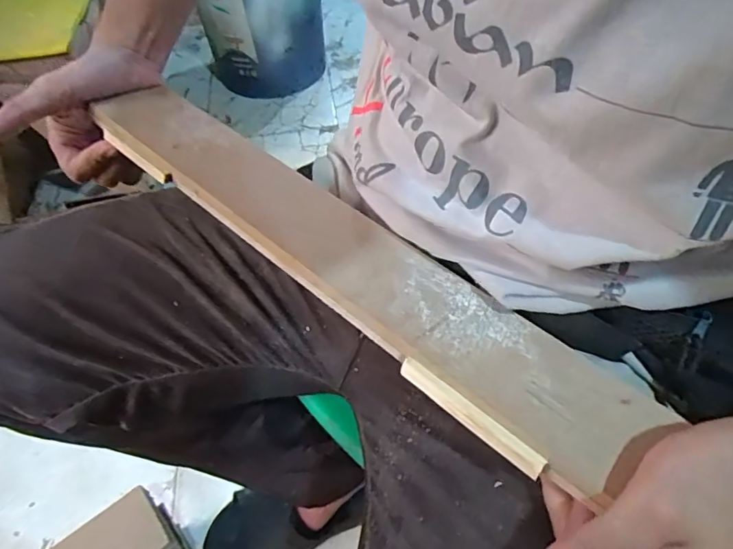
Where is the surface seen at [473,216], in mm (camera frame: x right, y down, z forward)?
(56, -30, 269)

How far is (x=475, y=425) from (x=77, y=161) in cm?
34.3

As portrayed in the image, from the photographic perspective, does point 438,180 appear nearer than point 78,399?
Yes

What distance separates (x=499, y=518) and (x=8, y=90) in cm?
90.3

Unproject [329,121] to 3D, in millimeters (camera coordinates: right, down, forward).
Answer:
(-85, -354, 1187)

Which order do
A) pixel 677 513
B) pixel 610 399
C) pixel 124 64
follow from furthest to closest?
pixel 124 64 > pixel 610 399 > pixel 677 513

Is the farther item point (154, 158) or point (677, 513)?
point (154, 158)

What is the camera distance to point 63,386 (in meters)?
0.349

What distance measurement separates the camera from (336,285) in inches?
11.28

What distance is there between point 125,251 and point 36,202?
836 mm

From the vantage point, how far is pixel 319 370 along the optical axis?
359mm

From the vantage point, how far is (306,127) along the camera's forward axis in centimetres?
118.1

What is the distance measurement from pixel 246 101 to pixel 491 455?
116.2cm

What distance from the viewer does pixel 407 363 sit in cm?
25.5

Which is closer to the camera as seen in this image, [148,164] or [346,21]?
[148,164]

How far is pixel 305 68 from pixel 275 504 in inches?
38.57

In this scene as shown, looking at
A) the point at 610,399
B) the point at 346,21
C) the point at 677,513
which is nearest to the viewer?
the point at 677,513

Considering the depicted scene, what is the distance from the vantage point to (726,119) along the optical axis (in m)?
0.161

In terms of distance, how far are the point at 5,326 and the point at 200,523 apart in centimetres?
43.8

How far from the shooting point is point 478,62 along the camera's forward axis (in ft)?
0.683

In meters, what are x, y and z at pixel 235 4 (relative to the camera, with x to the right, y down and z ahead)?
(-0.271, -0.561, 1.064)

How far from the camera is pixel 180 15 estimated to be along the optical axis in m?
0.429

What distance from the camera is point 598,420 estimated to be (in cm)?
23.9
